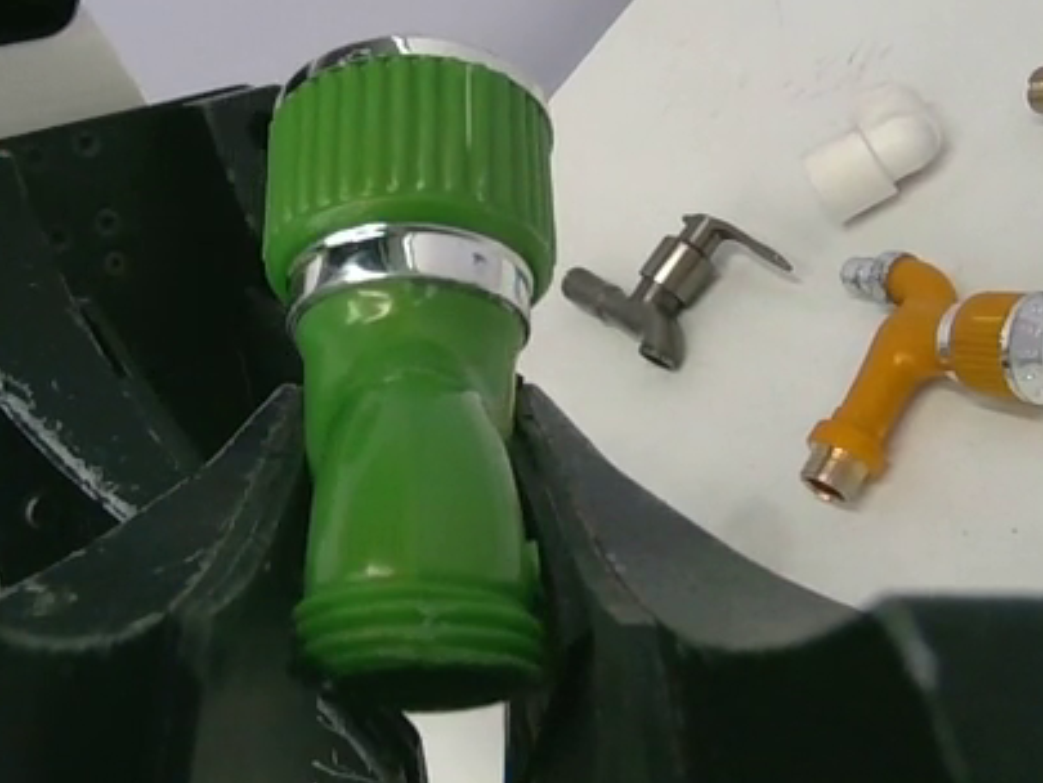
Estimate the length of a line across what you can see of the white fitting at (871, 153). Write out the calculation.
Real size ≈ 6.1 cm
Endpoints: (823, 202), (922, 103)
Apparent size = √((922 − 823)² + (202 − 103)²) = 140 px
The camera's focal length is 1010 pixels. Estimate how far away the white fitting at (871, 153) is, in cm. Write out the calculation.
Depth = focal length × real size / apparent size = 1010 × 6.1 / 140 = 44.0 cm
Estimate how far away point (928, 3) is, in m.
0.534
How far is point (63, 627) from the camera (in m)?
0.065
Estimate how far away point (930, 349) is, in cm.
36.4
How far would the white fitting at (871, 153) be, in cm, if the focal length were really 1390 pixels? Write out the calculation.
Depth = focal length × real size / apparent size = 1390 × 6.1 / 140 = 60.6 cm
